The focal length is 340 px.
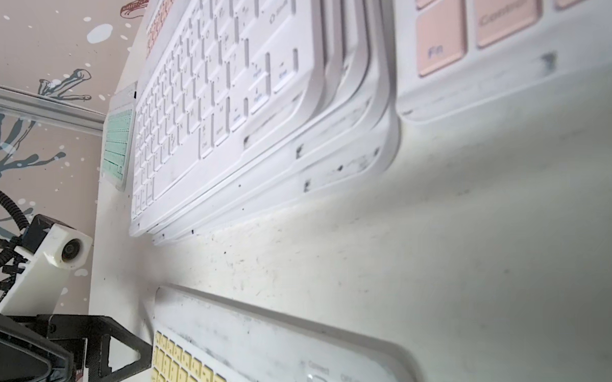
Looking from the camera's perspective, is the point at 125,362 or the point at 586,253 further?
the point at 125,362

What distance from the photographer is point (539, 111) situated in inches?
3.82

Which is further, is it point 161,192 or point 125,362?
point 125,362

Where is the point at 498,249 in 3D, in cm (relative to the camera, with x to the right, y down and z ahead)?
(4.8, 1.5, 9.8)

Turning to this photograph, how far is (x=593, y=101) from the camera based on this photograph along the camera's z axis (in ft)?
0.295

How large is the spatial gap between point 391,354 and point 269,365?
2.66 inches

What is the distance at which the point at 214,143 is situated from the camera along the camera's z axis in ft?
0.548

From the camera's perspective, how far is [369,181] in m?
0.131

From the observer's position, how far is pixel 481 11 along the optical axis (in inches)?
4.36

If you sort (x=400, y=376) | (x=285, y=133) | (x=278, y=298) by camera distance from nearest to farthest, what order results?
(x=400, y=376) < (x=285, y=133) < (x=278, y=298)

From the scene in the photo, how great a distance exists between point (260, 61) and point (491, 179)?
9.1 centimetres

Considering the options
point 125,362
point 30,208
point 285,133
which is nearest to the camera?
point 285,133

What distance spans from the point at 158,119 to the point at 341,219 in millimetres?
181

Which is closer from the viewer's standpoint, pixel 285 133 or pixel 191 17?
pixel 285 133

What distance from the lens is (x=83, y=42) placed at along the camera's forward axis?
598 mm

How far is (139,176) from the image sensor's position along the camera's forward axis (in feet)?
0.918

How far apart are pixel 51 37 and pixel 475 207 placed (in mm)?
743

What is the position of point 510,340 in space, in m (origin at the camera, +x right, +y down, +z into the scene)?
(0.049, 0.035, 0.092)

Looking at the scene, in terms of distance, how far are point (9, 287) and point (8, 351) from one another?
0.082 metres

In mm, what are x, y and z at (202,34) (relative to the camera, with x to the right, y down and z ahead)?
(-61, -84, 201)

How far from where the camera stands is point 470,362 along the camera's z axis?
9.7 centimetres

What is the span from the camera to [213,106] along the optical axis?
0.581 ft

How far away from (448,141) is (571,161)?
0.095ft
